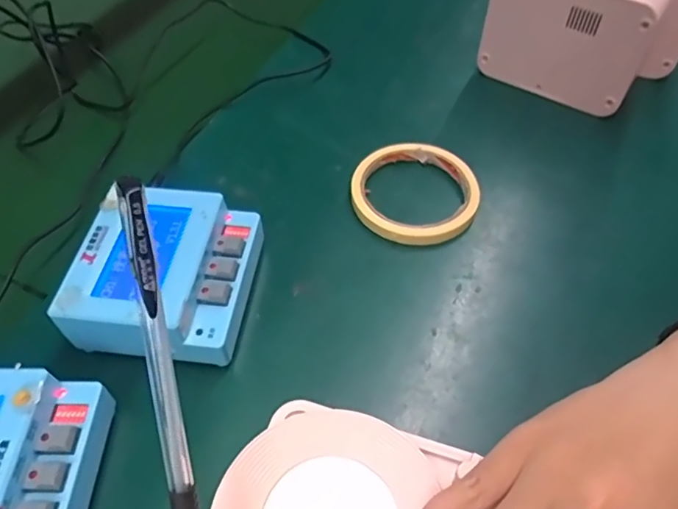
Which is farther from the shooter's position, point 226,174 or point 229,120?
point 229,120

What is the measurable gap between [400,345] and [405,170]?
6.19 inches

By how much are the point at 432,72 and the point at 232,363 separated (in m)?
0.338

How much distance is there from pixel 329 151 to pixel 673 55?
12.00 inches

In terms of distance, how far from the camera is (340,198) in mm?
410

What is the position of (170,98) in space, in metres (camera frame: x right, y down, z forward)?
(-0.149, -0.138, 0.484)

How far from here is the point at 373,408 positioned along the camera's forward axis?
1.034 feet

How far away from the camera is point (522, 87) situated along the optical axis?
19.00 inches

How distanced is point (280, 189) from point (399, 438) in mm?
226

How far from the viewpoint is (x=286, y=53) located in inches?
20.42

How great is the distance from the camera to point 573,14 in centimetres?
41.5

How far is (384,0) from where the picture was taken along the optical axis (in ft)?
1.857

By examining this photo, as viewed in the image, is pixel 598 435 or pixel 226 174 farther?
pixel 226 174

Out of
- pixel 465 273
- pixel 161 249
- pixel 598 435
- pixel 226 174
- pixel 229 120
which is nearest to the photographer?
pixel 598 435

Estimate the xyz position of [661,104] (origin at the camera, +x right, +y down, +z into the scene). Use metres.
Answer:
(0.293, -0.136, 0.497)

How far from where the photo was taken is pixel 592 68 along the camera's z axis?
431 mm

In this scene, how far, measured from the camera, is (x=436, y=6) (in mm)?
567

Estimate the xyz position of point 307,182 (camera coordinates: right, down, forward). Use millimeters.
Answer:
(-24, -56, 424)

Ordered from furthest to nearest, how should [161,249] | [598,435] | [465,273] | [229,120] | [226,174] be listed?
[229,120] > [226,174] > [465,273] > [161,249] > [598,435]

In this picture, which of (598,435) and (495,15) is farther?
(495,15)

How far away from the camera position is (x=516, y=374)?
1.065 ft

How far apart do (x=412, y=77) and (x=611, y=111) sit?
174mm

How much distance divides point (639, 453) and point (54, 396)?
27.5cm
